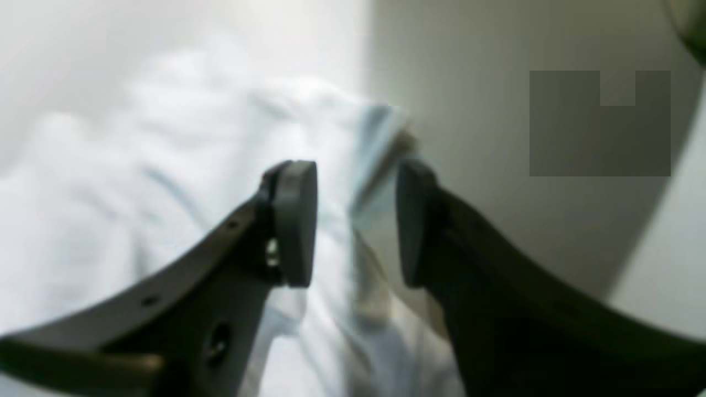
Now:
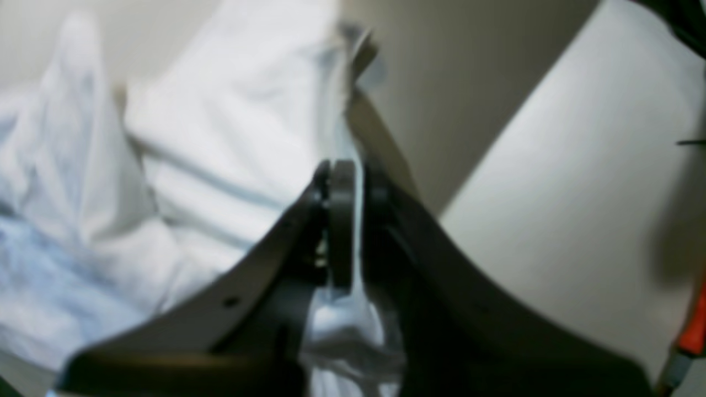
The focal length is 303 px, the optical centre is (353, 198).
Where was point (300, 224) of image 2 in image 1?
on the gripper
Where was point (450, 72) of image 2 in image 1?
[540, 132]
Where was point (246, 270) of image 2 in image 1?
on the gripper
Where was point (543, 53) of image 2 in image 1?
[679, 106]
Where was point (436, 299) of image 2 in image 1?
on the gripper
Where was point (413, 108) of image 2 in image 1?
[488, 188]
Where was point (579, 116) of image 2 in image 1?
out of view
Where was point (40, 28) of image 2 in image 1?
out of view
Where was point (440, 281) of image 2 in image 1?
on the gripper
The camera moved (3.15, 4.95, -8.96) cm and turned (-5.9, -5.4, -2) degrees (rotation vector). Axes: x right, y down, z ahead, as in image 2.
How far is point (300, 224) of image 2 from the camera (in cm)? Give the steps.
Same point in image 1: it moves with the camera, so can't triangulate
Depth ≈ 8.5 cm
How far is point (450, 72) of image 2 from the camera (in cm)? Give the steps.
Same point in image 1: (540, 132)
Lens distortion: small
Without the rotation = (540, 132) rotated by (5.9, 5.4, 2) degrees = (591, 100)
Parallax in x = 591 - 450 = 141 px
Pixels from centre = 591 - 353 = 238 px
Depth = (focal length × move right - pixels from centre × move ahead) / parallax = (303 × 3.15 - 238 × (-8.96)) / 141 = (954.45 - (-2132.48)) / 141 = 3086.93 / 141 = 21.9 cm
